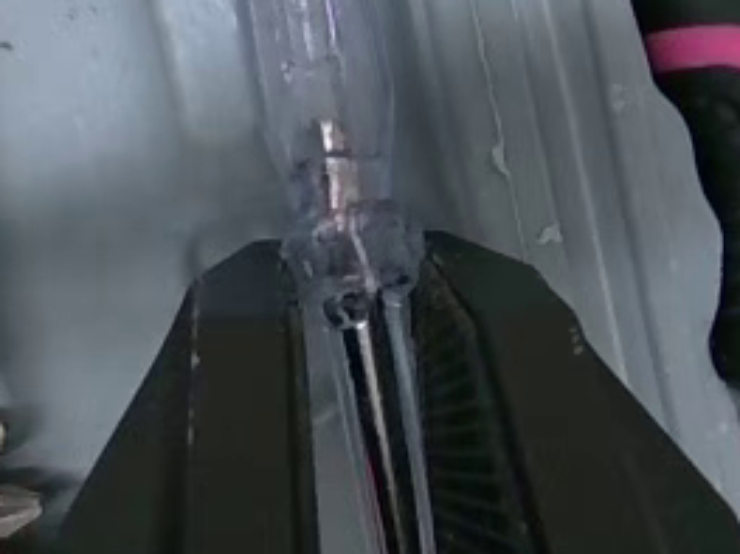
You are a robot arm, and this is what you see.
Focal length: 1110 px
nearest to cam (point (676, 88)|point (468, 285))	Point (468, 285).
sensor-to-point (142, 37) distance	11.5 centimetres.
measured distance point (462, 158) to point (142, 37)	3.7 centimetres.
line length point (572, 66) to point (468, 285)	3.2 centimetres.
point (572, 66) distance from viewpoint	11.1 centimetres.
